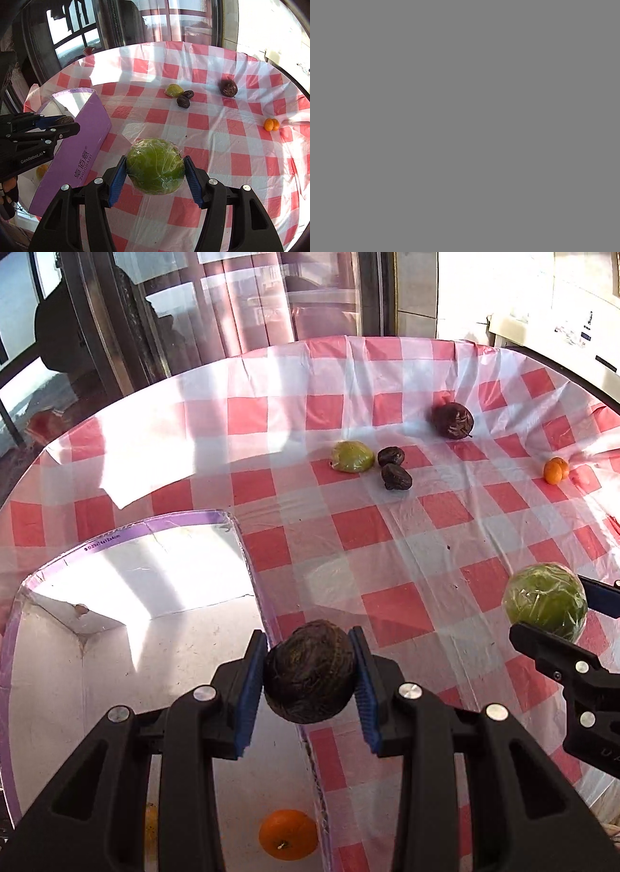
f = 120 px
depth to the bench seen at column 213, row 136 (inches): 10.5
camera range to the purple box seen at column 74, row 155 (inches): 7.0
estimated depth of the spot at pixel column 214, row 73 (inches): 14.1
